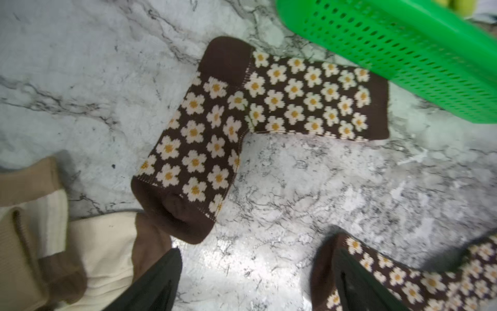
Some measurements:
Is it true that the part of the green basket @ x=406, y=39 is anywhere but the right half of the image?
no
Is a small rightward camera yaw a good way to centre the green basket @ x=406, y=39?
yes
